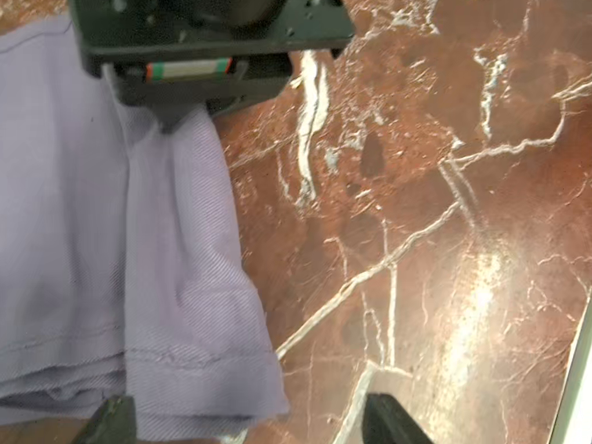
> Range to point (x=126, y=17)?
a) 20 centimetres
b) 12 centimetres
b
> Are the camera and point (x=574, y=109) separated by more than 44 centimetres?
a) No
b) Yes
a
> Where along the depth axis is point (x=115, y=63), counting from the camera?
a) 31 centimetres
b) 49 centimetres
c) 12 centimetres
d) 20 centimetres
c
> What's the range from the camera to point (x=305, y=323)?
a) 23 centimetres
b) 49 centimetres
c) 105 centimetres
a
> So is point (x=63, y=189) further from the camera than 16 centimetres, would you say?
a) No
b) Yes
b
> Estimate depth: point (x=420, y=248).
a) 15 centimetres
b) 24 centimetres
b
